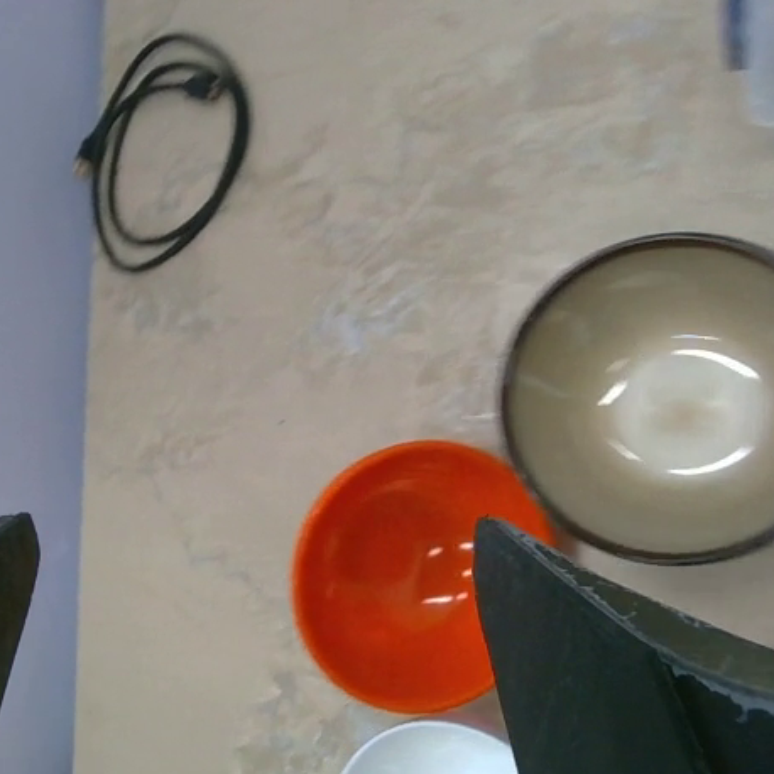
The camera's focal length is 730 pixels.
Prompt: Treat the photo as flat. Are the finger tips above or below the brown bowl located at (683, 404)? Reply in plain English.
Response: In the photo, the finger tips are below the brown bowl located at (683, 404).

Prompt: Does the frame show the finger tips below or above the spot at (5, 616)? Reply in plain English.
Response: The finger tips appear above the spot at (5, 616) in the frame.

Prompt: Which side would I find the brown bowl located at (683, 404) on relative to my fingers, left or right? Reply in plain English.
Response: Compared with the jaws, the brown bowl is off to the right.

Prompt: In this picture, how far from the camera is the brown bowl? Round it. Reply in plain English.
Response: The brown bowl appears at a camera distance of 29 cm.

